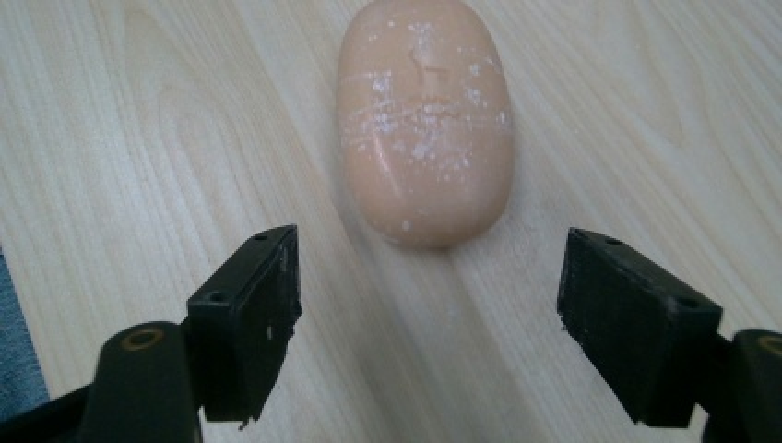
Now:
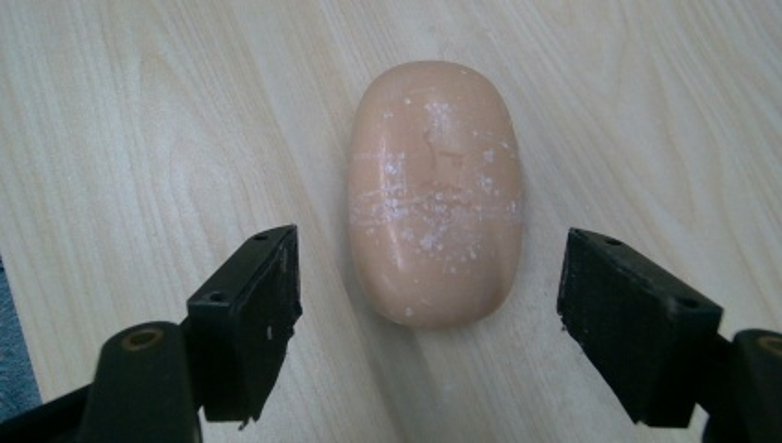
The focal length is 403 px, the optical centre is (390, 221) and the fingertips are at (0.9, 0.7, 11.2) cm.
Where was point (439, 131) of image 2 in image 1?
[424, 49]
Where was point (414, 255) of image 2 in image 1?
[407, 166]
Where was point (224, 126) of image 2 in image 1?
[210, 73]
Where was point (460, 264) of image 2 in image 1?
[453, 172]
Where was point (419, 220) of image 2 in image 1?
[410, 132]
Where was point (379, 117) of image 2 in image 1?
[363, 40]
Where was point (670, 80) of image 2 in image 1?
[646, 8]
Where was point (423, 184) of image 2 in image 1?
[412, 98]
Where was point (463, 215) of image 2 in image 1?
[453, 125]
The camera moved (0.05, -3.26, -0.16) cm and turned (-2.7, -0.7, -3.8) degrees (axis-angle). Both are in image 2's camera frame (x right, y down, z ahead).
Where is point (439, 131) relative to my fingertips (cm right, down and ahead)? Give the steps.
Match in image 1: (424, 49)
Lens distortion: small
Without the rotation = (424, 49) rotated by (2.7, 0.7, 3.8) degrees = (442, 29)
Disparity in y = 29 − 131 = -102 px
Pixels from centre = 29 − 221 = -192 px
Depth = (focal length × move down − pixels from centre × move ahead) / disparity = (403 × (-3.26) − (-192) × (-0.16)) / (-102) = (-1313.78 − 30.72) / (-102) = -1344.5 / (-102) = 13.2 cm
Right of the camera = (x − centre x) × depth / focal length = (439 − 390) × 13.2 / 403 = 1.6 cm
Down from the camera = (y − centre y) × depth / focal length = (131 − 221) × 13.2 / 403 = -2.9 cm
Offset = (right, down, depth) − fingertips = (1.6, -2.9, 13.2) − (0.9, 0.7, 11.2) = (0.7, -3.6, 2.0) cm
If I closed now, would that point be between the fingertips? no
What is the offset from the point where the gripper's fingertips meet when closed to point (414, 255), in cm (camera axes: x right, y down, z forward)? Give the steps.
Match in image 1: (407, 166)
Lens distortion: small
Without the rotation = (407, 166) rotated by (2.7, 0.7, 3.8) degrees = (416, 148)
Disparity in y = 148 − 255 = -107 px
Pixels from centre = 148 − 221 = -73 px
Depth = (focal length × move down − pixels from centre × move ahead) / disparity = (403 × (-3.26) − (-73) × (-0.16)) / (-107) = (-1313.78 − 11.68) / (-107) = -1325.46 / (-107) = 12.4 cm
Right of the camera = (x − centre x) × depth / focal length = (414 − 390) × 12.4 / 403 = 0.7 cm
Down from the camera = (y − centre y) × depth / focal length = (255 − 221) × 12.4 / 403 = 1.0 cm
Offset = (right, down, depth) − fingertips = (0.7, 1.0, 12.4) − (0.9, 0.7, 11.2) = (-0.2, 0.3, 1.2) cm
If I closed now, would that point be between the fingertips? maybe
